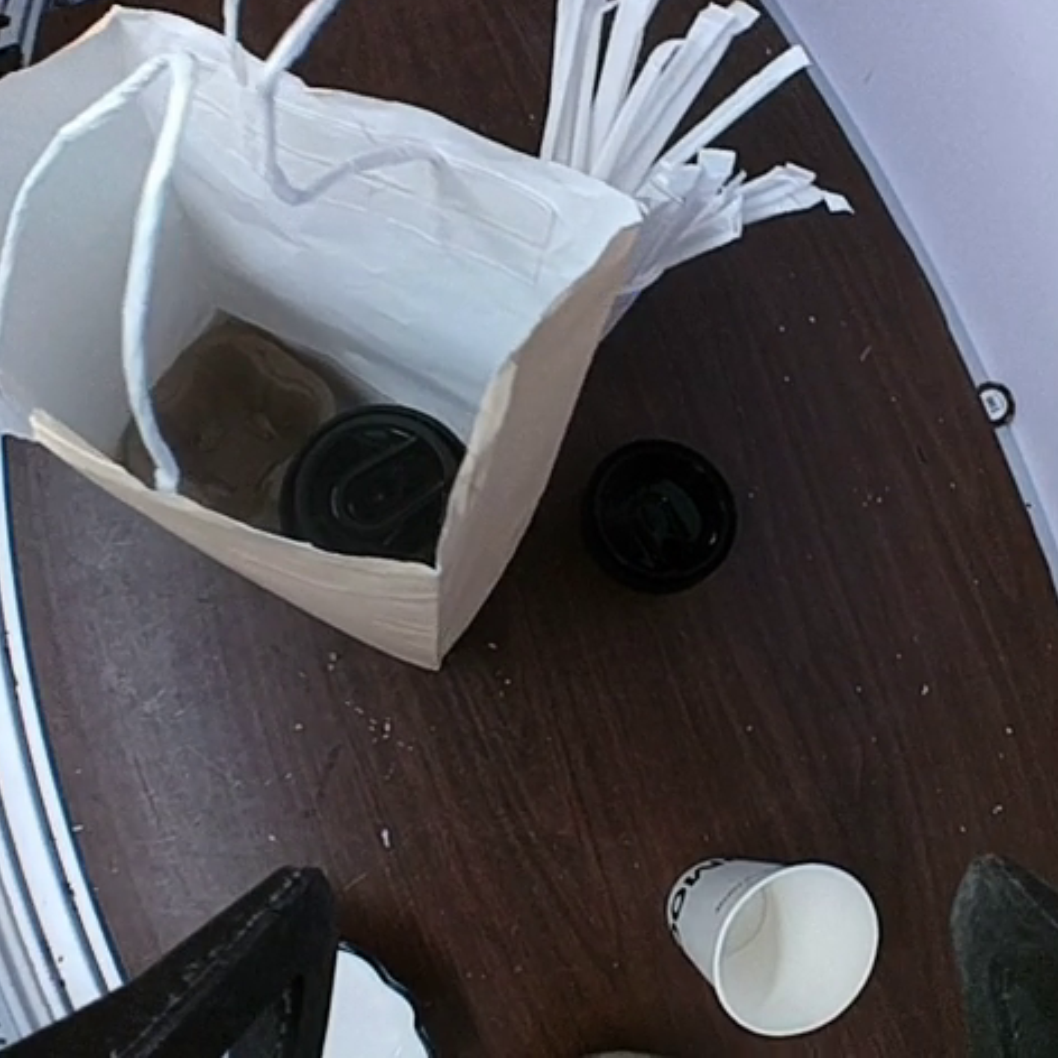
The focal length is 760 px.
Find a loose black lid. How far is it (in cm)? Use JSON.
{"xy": [657, 514], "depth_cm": 45.2}
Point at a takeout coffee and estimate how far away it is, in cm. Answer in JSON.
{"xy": [373, 483], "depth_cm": 30.9}
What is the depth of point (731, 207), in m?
0.278
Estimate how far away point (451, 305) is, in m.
0.269
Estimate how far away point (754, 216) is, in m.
0.297
